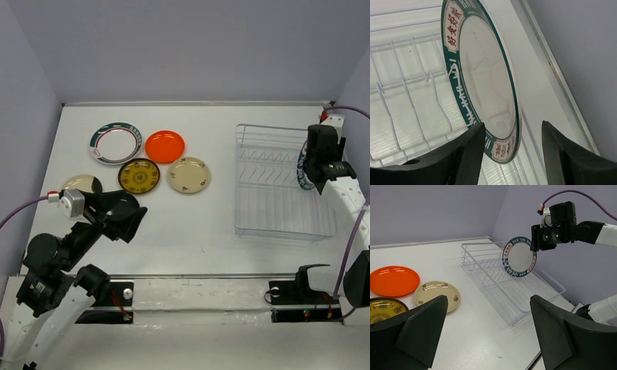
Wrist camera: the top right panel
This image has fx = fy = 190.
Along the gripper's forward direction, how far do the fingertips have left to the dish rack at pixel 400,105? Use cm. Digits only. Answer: 10.1
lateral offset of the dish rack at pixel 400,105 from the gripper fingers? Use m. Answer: 0.179 to the left
